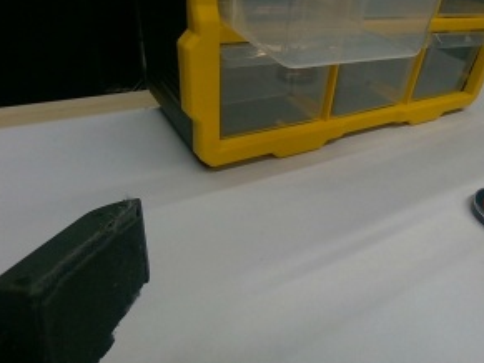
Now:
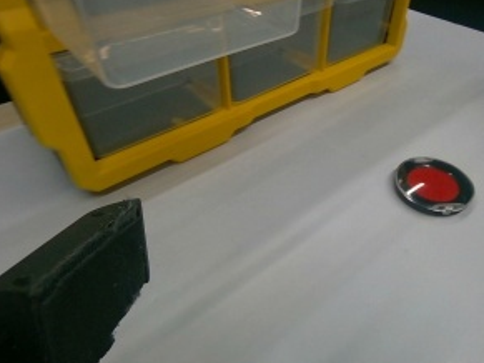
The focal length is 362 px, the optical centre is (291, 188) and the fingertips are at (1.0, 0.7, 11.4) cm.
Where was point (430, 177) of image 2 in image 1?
out of view
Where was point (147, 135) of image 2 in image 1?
[258, 129]
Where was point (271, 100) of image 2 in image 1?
[361, 120]
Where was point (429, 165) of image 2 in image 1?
out of view
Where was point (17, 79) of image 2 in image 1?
[193, 57]
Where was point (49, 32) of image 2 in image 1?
[226, 26]
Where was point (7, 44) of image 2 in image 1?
[195, 29]
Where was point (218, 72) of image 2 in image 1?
[325, 88]
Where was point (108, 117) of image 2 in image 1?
[237, 106]
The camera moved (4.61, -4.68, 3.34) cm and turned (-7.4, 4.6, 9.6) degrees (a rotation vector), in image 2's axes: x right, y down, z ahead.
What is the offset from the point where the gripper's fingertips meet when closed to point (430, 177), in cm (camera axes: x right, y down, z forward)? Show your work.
In image 1: out of view, so can't triangulate
Estimated depth ≈ 29.3 cm
Right of the camera = (x − centre x) × depth ÷ focal length = (430 − 291) × 29.3 ÷ 362 = 11.3 cm
Down from the camera = (y − centre y) × depth ÷ focal length = (177 − 188) × 29.3 ÷ 362 = -0.9 cm
Offset = (right, down, depth) − fingertips = (11.3, -0.9, 29.3) − (1.0, 0.7, 11.4) = (10.3, -1.6, 17.9) cm
Between the fingers? no
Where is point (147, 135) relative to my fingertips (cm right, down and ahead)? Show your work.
In image 1: (258, 129)
Lens distortion: small
Without the rotation = (258, 129) rotated by (7.4, -4.6, -9.6) degrees = (213, 88)
Shift in x = 213 − 147 = 66 px
Pixels from centre = 213 − 291 = -78 px
Depth = (focal length × move right − pixels from centre × move ahead) ÷ shift = (362 × 4.61 − (-78) × 3.34) ÷ 66 = (1668.82 − (-260.52)) ÷ 66 = 1929.34 ÷ 66 = 29.2 cm
Right of the camera = (x − centre x) × depth ÷ focal length = (147 − 291) × 29.2 ÷ 362 = -11.6 cm
Down from the camera = (y − centre y) × depth ÷ focal length = (135 − 188) × 29.2 ÷ 362 = -4.3 cm
Offset = (right, down, depth) − fingertips = (-11.6, -4.3, 29.2) − (1.0, 0.7, 11.4) = (-12.6, -5.0, 17.8) cm
Between the fingers? no
